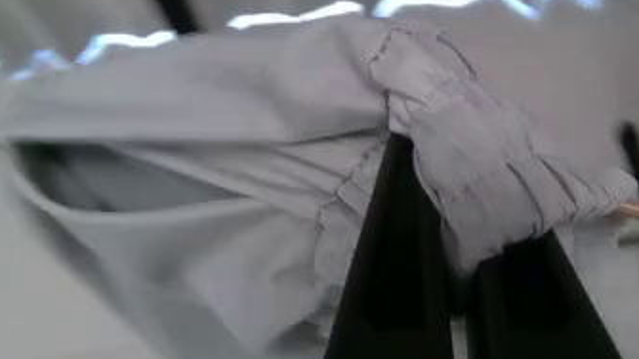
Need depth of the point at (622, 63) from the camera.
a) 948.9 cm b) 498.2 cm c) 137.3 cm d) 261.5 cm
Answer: c) 137.3 cm
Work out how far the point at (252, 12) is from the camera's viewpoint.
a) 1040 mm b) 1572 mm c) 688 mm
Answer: b) 1572 mm
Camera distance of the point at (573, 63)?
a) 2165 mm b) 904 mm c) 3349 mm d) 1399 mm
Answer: d) 1399 mm
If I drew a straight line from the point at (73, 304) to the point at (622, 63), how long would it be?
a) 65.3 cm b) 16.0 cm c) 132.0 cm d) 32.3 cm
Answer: c) 132.0 cm
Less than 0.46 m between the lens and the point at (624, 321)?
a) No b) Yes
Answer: a) No
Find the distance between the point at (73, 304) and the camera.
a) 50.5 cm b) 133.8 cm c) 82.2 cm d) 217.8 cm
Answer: b) 133.8 cm
